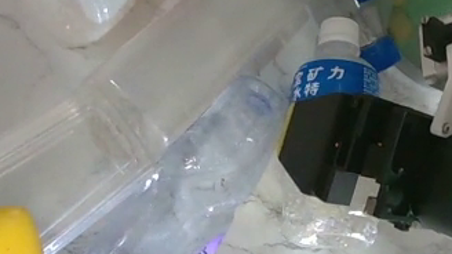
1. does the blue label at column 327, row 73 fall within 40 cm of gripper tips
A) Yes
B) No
A
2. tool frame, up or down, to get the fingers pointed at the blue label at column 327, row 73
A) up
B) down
B
